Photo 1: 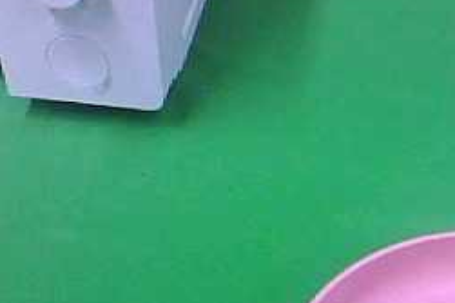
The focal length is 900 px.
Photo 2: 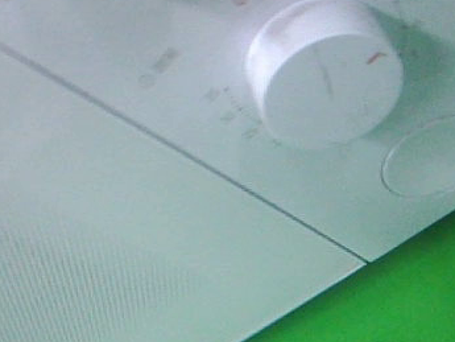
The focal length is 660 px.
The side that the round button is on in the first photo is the left.
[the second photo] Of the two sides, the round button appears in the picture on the right.
